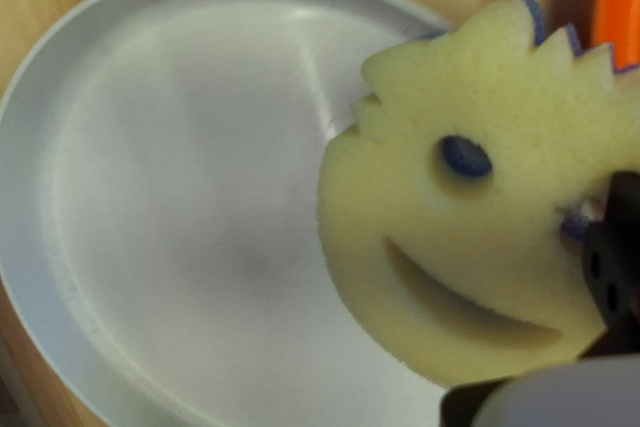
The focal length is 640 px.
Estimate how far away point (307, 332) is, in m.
0.294
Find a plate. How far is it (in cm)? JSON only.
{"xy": [185, 87], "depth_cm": 25.4}
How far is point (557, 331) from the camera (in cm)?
16.9
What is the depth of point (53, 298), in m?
0.296
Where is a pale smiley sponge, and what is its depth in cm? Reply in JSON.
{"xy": [414, 256], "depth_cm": 17.1}
